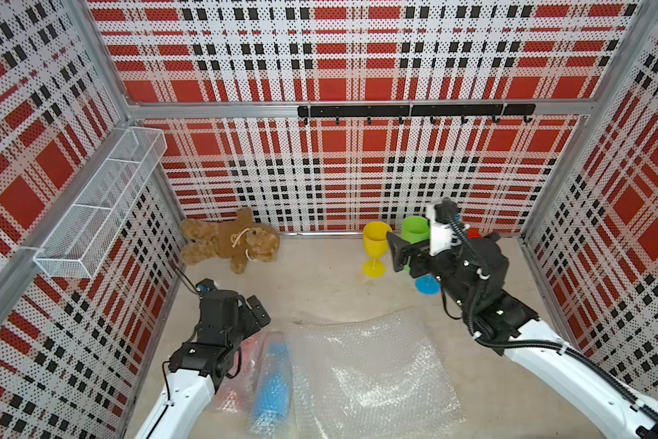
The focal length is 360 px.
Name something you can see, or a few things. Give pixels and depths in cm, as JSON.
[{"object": "black hook rail", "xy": [432, 111], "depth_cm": 90.1}, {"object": "white wire mesh basket", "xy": [70, 246], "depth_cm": 69.7}, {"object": "brown teddy bear", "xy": [240, 240], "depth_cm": 111.5}]
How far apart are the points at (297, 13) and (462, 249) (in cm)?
63.0
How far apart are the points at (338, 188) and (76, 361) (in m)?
0.810
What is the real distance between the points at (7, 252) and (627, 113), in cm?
130.5
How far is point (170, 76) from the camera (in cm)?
86.2
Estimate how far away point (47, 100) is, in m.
0.689
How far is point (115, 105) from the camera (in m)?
0.882
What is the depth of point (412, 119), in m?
0.966
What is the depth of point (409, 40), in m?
0.808
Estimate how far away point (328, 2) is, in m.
0.751
